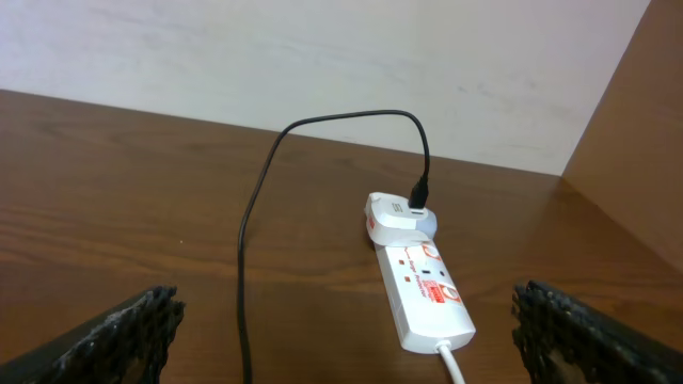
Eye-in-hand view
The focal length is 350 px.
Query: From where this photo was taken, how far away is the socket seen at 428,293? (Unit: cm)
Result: 30.8 centimeters.
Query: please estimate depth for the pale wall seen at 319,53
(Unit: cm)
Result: 54.8 centimeters.
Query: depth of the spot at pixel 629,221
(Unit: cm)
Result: 55.9 centimeters.
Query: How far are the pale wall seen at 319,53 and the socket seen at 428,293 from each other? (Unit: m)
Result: 0.406 meters.
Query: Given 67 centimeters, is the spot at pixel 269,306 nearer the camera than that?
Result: Yes.
